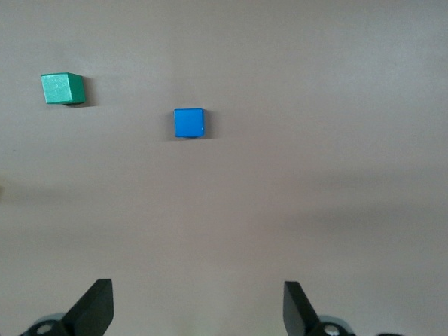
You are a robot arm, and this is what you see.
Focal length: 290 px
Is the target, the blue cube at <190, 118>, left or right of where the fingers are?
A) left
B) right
A
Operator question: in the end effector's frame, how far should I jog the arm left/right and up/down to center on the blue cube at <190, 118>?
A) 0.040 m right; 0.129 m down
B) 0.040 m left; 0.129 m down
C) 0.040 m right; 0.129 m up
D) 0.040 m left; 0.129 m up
D
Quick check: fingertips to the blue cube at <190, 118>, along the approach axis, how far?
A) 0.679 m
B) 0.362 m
B
